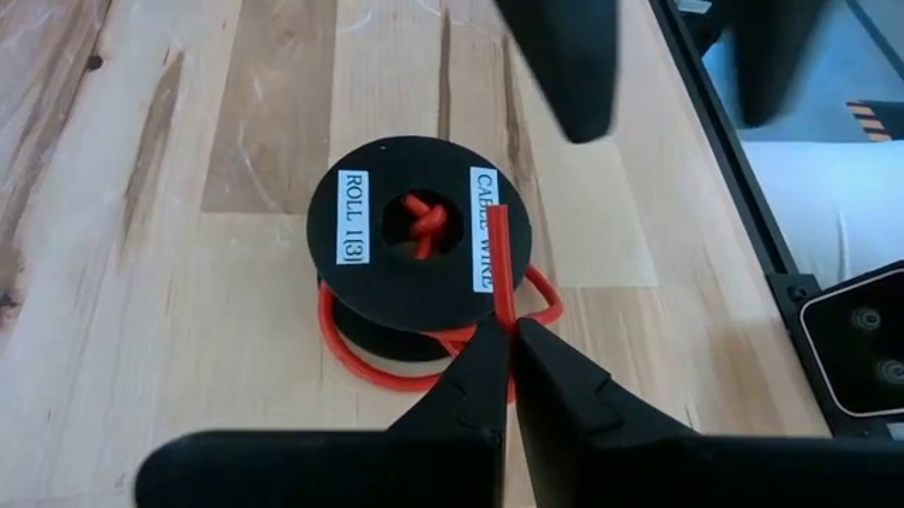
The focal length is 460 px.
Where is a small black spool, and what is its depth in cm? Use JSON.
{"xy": [406, 295], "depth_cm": 12.8}
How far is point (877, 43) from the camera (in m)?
1.777
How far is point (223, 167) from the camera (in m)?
0.173
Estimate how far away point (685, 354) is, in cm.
17.2
